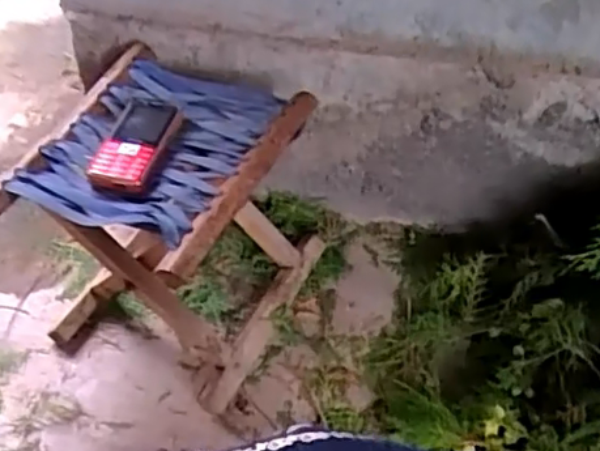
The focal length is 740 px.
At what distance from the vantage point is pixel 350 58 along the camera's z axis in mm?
808

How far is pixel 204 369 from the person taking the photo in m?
0.813

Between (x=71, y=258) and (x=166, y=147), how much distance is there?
29.0 cm

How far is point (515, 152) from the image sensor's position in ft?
2.832

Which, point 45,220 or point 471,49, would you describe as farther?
point 45,220

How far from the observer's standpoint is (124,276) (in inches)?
29.80

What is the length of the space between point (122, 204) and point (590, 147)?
1.747 ft

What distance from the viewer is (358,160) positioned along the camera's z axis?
2.949ft

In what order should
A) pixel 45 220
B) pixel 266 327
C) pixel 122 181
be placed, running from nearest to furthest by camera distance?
pixel 122 181
pixel 266 327
pixel 45 220

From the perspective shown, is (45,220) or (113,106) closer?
(113,106)

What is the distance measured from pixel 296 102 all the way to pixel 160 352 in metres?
0.330

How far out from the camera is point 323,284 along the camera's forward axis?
2.984ft

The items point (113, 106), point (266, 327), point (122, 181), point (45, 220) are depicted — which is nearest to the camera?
point (122, 181)

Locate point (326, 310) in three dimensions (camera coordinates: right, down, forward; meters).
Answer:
(0.032, 0.102, 0.885)

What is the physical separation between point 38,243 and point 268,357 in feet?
1.138

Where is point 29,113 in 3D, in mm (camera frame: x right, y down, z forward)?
(-404, -168, 1113)

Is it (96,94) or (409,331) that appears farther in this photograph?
(409,331)

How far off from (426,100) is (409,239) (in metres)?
0.204

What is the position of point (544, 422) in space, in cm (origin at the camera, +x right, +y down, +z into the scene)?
(25.2, 20.4, 75.1)

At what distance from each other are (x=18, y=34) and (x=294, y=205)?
59.9cm

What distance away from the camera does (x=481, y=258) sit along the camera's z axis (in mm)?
863

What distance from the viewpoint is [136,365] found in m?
0.839

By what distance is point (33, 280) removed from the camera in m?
0.917
